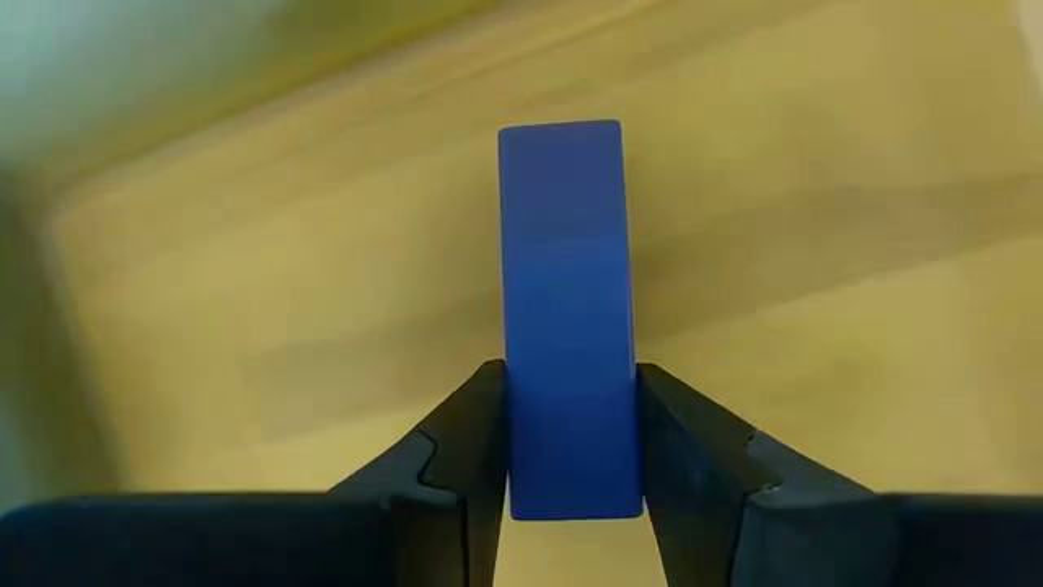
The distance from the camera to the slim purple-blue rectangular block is 93 mm.
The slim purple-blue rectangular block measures 23 mm across.
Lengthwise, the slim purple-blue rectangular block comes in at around 71 mm.
